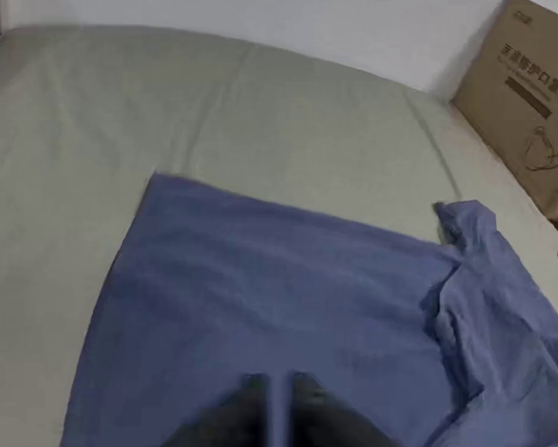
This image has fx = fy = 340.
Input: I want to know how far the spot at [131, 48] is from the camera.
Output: 67 centimeters
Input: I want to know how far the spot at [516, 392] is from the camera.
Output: 33 centimeters
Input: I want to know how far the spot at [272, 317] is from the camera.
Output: 32 centimeters
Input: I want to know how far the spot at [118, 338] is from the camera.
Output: 26 centimeters
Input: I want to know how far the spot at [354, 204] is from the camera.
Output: 48 centimeters
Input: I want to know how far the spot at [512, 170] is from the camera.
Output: 85 centimeters
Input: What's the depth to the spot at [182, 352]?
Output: 27 centimeters
